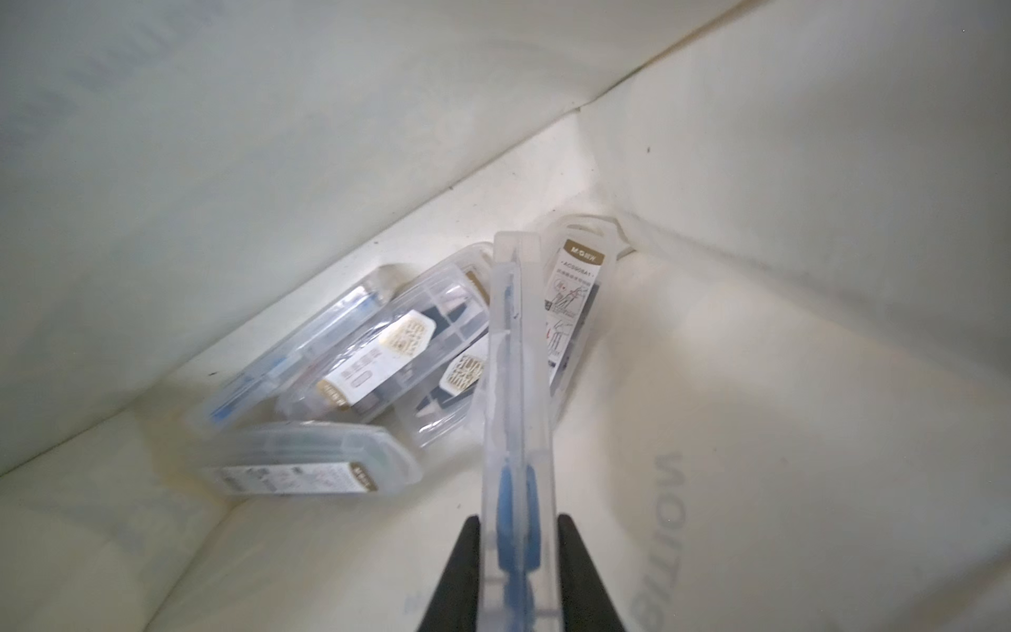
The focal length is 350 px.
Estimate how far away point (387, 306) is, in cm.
19.1
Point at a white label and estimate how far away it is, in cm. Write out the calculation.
Location: (398, 345)
Edge pixels: (330, 397), (431, 319)
Apparent size = √((431 − 330)² + (397 − 319)²) = 128 px
Physical size ≈ 6.7 cm
Distance from the camera = focal length × physical size / apparent size = 350 × 6.7 / 128 = 18.3 cm
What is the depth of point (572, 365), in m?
0.201
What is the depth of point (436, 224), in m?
0.203
